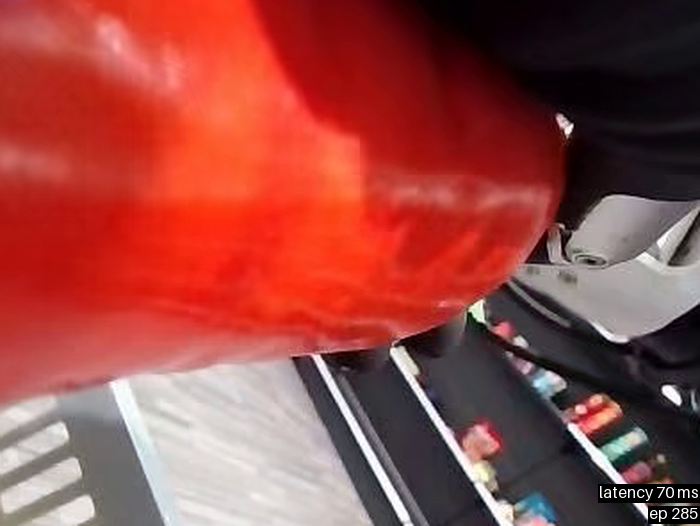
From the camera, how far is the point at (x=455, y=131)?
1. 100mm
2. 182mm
1
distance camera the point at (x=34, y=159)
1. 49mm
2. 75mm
1
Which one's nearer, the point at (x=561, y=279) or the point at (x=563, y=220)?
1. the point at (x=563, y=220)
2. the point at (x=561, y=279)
1
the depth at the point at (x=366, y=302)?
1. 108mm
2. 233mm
1
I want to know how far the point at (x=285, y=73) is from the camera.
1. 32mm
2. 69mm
2
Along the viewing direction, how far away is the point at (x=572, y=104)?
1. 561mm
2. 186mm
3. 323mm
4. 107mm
4
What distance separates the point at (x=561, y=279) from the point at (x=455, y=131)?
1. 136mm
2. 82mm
1
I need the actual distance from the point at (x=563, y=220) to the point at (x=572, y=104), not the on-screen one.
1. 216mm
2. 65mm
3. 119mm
2
